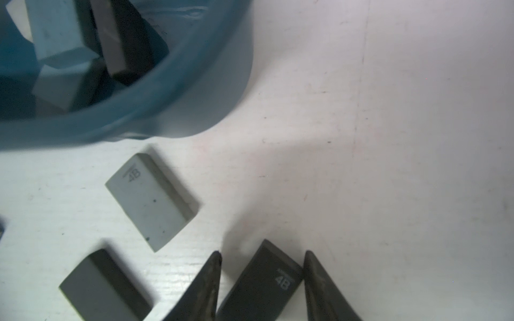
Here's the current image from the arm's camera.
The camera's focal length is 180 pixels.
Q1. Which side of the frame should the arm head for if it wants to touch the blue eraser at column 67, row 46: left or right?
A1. left

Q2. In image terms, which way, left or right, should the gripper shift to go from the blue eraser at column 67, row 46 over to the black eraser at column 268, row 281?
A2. right

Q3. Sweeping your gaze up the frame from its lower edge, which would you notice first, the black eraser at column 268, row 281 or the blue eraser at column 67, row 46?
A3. the black eraser

